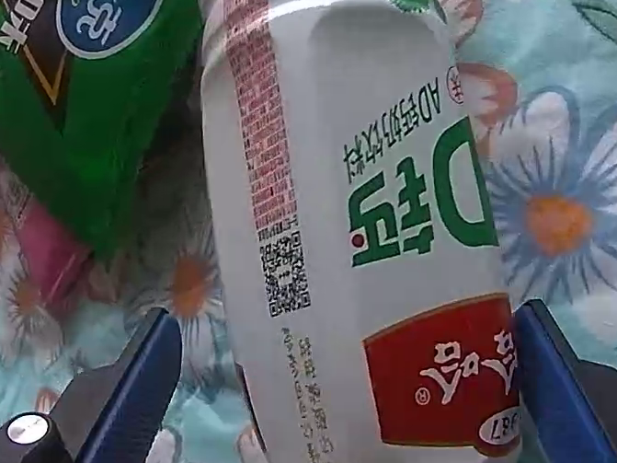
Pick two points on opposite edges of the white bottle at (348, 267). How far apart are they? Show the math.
True size: about 4.5 cm
Edge pixels: (223, 290), (497, 241)
Size in the image = sqrt((497 - 223)^2 + (290 - 241)^2) = 278 px
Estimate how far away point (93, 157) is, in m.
0.184
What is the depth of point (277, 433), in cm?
8.5
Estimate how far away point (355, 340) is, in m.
0.080
